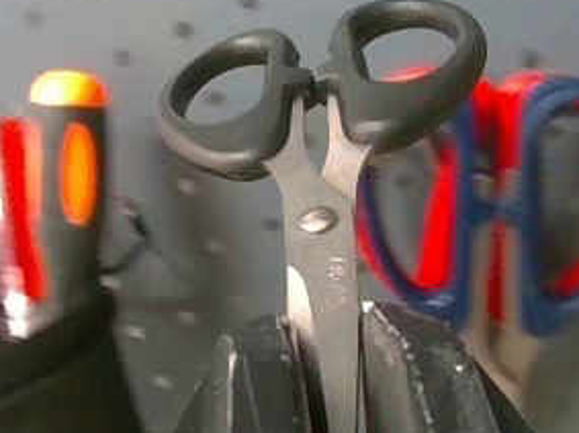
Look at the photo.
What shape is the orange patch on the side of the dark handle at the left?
The orange patch is an elongated oval.
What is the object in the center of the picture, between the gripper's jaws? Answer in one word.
Scissors
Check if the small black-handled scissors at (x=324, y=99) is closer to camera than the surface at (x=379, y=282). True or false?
True.
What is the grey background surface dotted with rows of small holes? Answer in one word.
Pegboard
